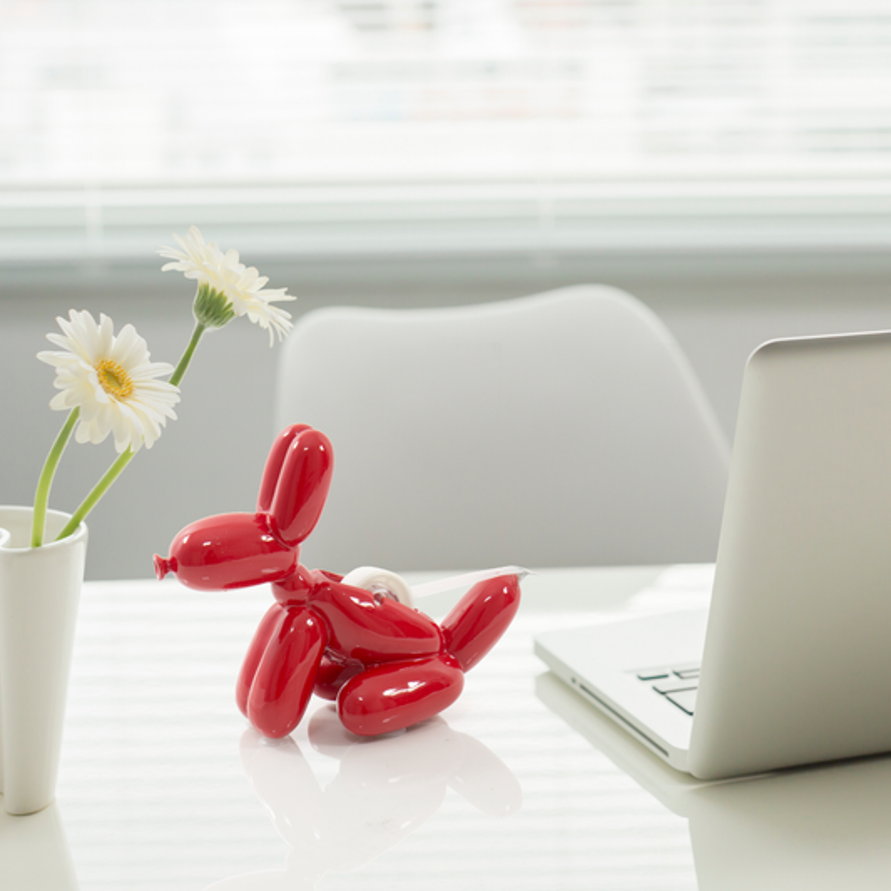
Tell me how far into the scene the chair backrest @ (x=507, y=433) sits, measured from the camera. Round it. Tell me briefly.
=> It's 62 inches away.
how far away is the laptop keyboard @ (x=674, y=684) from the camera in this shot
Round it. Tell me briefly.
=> That's 40 inches.
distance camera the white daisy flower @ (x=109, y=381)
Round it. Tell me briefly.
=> Close to 33 inches.
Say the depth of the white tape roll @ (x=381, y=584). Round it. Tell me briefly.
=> 40 inches.
